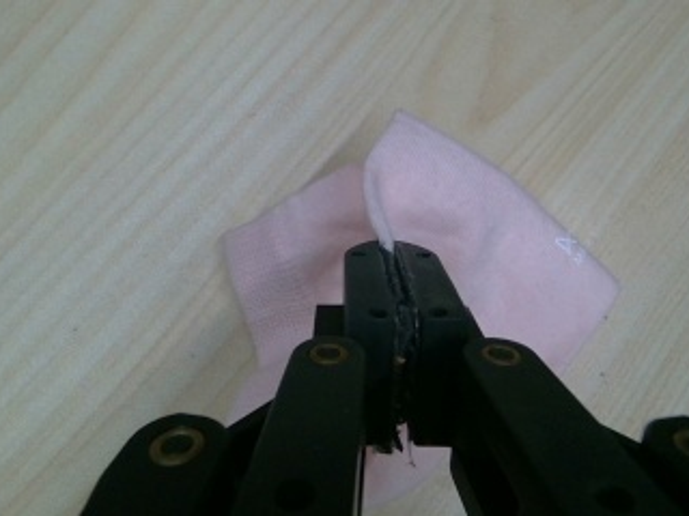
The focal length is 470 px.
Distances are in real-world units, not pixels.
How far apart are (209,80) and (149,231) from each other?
0.05 m

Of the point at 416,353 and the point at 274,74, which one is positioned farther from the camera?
the point at 274,74

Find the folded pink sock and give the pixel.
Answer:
[491, 244]

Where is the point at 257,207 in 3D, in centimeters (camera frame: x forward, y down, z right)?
(14.4, -1.6, -2.7)

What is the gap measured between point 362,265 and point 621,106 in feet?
0.41

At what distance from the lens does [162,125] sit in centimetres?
14.7

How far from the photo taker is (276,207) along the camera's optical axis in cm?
14.5

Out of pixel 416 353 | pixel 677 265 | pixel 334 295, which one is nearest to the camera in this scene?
pixel 416 353

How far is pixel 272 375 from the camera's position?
0.14m

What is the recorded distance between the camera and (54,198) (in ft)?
0.46

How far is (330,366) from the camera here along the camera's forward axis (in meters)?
0.07

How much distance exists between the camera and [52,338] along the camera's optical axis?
0.437 ft

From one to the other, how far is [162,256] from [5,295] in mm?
45

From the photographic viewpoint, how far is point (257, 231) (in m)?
0.14

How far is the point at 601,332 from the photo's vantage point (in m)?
0.14

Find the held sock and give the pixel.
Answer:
(567, 244)

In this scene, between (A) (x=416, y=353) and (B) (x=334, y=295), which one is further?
(B) (x=334, y=295)

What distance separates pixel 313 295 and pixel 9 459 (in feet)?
0.31

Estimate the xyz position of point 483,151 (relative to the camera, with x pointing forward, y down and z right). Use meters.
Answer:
(0.153, -0.035, 0.046)
